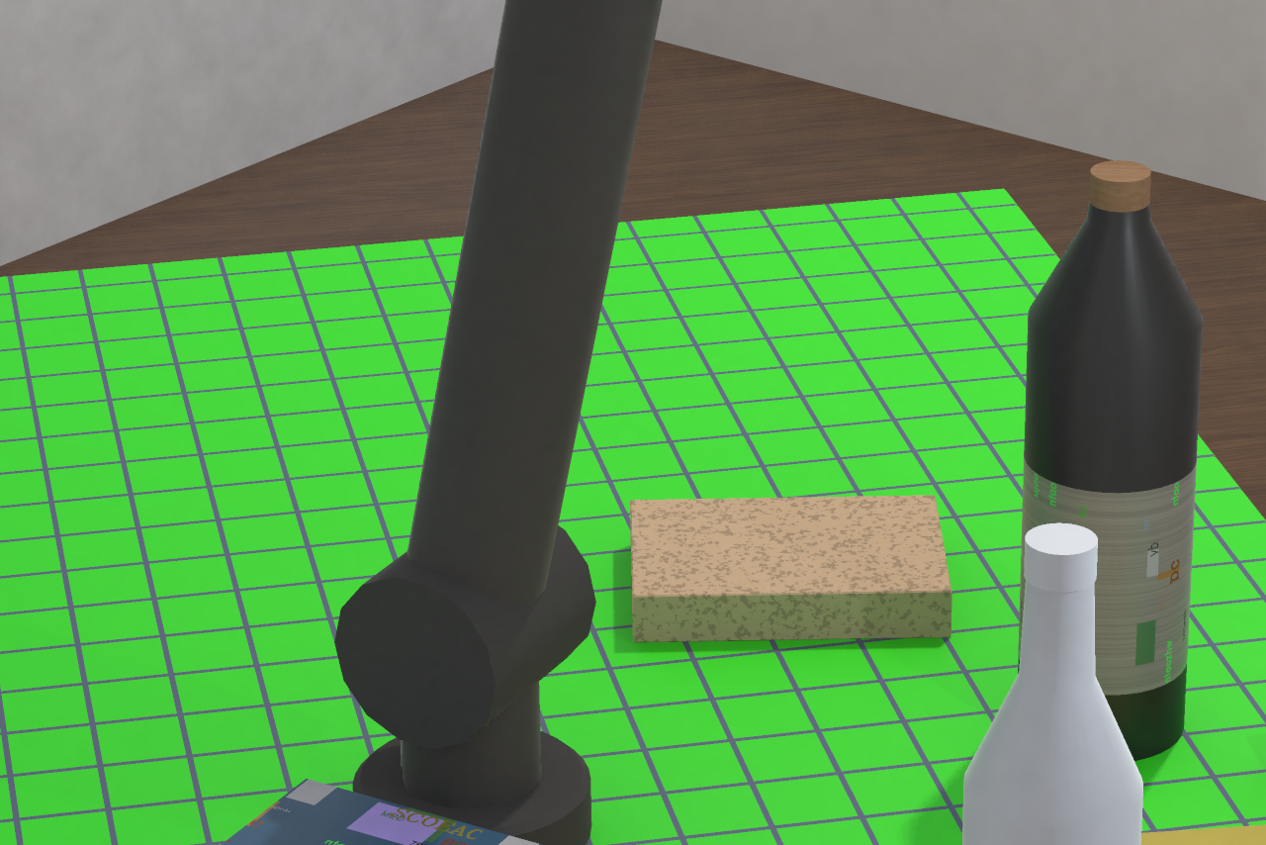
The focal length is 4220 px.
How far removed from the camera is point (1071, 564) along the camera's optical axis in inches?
68.19

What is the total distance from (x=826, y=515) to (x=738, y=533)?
0.182 feet

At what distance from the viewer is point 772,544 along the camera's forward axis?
2359 mm

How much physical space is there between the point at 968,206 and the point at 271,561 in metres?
0.693

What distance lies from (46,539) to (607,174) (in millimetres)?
640

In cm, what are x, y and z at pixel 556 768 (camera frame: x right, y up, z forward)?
(-3.8, -17.3, 211.7)

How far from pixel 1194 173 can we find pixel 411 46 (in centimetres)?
102.3

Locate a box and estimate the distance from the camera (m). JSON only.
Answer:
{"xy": [788, 569], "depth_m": 2.331}

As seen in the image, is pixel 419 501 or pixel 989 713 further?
pixel 989 713

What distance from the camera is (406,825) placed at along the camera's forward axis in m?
2.018

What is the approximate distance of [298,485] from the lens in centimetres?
250.6

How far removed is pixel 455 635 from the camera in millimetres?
2019

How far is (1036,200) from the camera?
510.5 cm

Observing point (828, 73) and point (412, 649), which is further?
point (828, 73)

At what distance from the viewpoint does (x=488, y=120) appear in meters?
1.927

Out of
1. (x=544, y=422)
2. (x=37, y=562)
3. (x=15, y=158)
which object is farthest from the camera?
(x=15, y=158)

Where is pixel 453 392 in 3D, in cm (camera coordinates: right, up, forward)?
(-8.4, 1.4, 198.7)

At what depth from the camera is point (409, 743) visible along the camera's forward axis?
2085 millimetres
